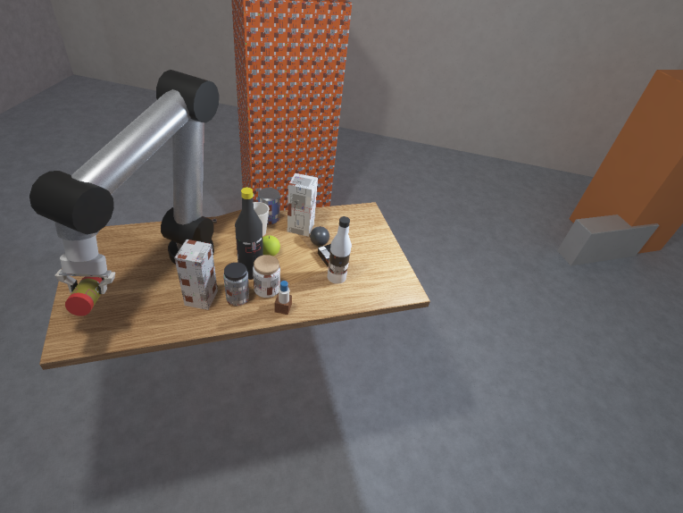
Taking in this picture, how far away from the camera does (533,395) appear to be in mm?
2221

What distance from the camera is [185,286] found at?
117.3cm

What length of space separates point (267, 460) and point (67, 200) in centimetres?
141.0

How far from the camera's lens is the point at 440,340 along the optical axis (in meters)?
2.414

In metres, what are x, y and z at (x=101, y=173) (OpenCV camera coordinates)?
(-0.510, -0.175, 0.922)

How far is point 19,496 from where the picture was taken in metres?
1.660

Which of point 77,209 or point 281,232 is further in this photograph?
point 281,232

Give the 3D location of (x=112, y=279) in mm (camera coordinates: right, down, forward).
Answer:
(-531, 53, 1007)

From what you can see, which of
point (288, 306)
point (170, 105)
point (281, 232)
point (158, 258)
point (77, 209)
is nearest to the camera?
point (77, 209)

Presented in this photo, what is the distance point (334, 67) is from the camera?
84.64 inches

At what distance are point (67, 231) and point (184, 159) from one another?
0.358m

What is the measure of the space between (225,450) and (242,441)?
78mm

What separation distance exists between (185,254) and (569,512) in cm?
187.1

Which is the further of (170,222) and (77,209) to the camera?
(170,222)

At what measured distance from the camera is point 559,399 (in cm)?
222.2

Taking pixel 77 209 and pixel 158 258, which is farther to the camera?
pixel 158 258

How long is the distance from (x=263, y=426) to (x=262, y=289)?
3.213 ft

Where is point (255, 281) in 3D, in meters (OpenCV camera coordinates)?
(-0.246, 0.070, 1.244)

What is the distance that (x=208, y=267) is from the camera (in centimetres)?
116.4

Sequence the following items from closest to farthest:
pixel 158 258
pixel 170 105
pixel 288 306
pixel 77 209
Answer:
1. pixel 77 209
2. pixel 170 105
3. pixel 288 306
4. pixel 158 258

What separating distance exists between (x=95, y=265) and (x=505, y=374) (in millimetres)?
2024

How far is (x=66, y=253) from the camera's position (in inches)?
37.32

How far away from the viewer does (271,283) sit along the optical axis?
1.242 m
